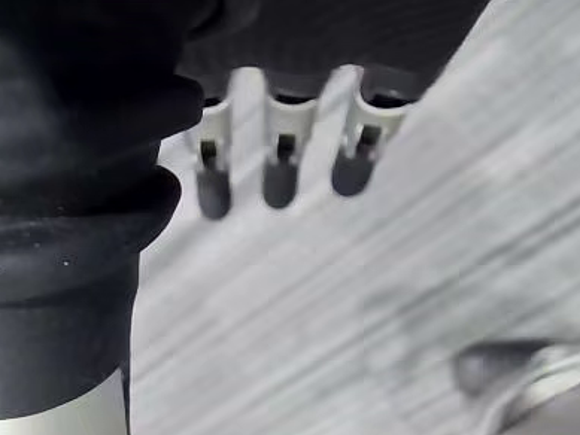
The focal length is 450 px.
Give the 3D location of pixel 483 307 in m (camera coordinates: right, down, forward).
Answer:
(0.219, 0.104, 0.521)

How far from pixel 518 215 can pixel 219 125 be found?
0.466m

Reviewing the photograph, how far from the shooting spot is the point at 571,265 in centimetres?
50.2

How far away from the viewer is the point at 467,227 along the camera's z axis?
21.11 inches

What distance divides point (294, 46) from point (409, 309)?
490mm

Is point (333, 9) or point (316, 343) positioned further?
point (316, 343)

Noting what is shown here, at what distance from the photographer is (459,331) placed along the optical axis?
0.525 metres

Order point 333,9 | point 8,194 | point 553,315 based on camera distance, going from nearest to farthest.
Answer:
point 8,194 < point 333,9 < point 553,315

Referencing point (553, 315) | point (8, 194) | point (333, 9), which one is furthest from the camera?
point (553, 315)

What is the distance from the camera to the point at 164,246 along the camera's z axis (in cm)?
65.5

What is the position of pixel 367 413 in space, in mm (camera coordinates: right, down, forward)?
(96, 244, 546)

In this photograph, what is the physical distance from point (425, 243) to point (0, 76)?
0.542m

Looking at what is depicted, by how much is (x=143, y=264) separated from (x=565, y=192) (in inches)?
21.60

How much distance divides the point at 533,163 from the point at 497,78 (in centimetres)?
10.6

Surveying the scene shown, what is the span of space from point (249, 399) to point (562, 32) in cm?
57.5

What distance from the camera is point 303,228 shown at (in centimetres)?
59.4

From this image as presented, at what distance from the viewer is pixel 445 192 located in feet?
1.797

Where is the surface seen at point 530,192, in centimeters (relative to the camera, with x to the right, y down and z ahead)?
(26.3, -2.5, 52.2)

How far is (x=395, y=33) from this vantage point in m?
0.097

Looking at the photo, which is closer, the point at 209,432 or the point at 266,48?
the point at 266,48

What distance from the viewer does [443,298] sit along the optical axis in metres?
0.534

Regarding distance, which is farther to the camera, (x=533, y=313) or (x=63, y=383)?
(x=533, y=313)

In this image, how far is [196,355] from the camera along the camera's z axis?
626 millimetres
